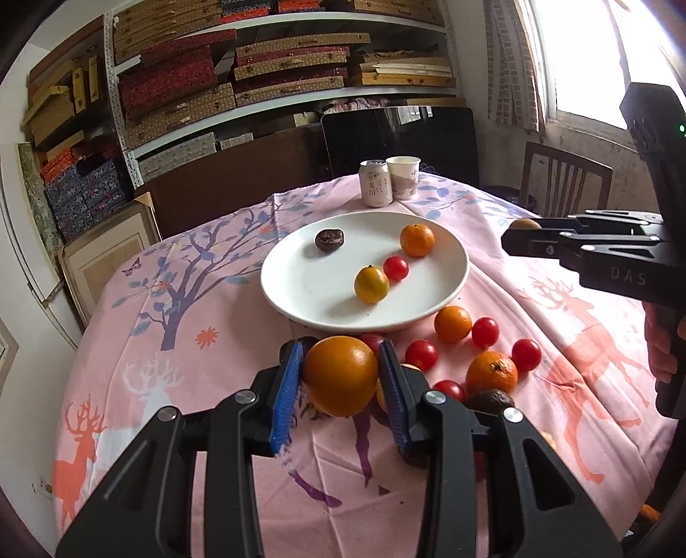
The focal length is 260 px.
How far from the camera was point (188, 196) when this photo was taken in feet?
3.351

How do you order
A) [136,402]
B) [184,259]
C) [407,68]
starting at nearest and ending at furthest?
[136,402]
[184,259]
[407,68]

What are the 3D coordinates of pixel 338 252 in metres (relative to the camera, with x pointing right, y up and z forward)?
(-0.001, 0.045, 0.385)

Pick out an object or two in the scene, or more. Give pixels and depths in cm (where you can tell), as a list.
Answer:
- white plate [300, 292]: 32.0 cm
- yellow-orange fruit [371, 284]: 27.1 cm
- brownish fruit [525, 223]
- dark chestnut-like fruit [329, 241]: 37.7 cm
- large orange [341, 376]: 10.3 cm
- table [180, 352]: 27.1 cm

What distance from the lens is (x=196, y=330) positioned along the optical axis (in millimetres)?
300

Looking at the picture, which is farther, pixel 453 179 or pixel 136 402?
pixel 453 179

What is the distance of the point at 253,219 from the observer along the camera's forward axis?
1.822ft

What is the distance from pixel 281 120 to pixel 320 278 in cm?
114.3

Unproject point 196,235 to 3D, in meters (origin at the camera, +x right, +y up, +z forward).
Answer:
(-0.335, 0.110, 0.546)

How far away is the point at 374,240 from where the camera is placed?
399 millimetres

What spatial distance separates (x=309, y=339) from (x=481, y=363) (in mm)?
155

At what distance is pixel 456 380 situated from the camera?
20.3 cm

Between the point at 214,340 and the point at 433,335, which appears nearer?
the point at 433,335

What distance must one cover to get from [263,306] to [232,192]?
0.981m

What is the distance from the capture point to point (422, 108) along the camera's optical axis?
113.4 centimetres

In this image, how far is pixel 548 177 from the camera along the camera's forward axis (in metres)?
0.656

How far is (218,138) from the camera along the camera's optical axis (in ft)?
3.463

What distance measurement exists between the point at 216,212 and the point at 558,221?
48.93 inches
